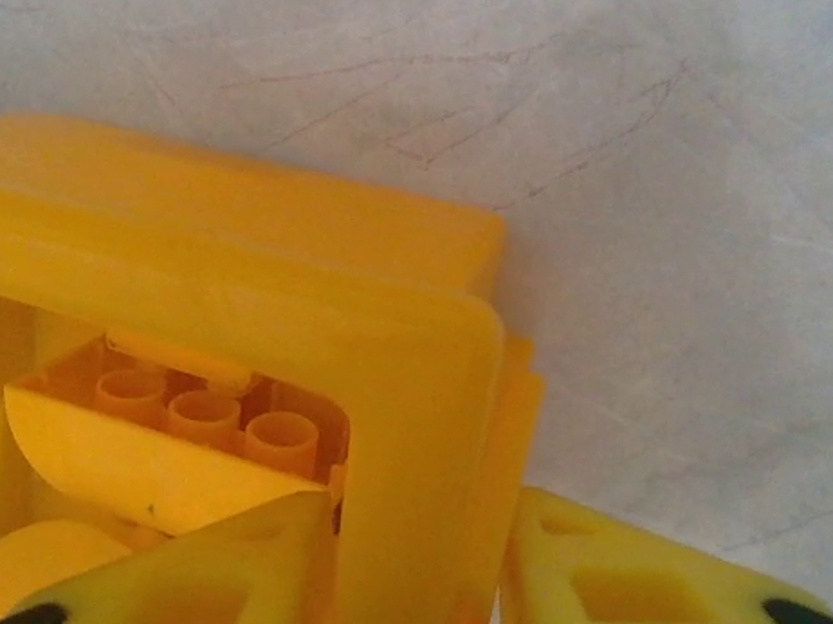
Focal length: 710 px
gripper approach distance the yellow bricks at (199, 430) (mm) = 28
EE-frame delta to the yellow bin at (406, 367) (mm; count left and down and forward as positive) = 1, -33, -11
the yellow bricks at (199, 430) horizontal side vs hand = left
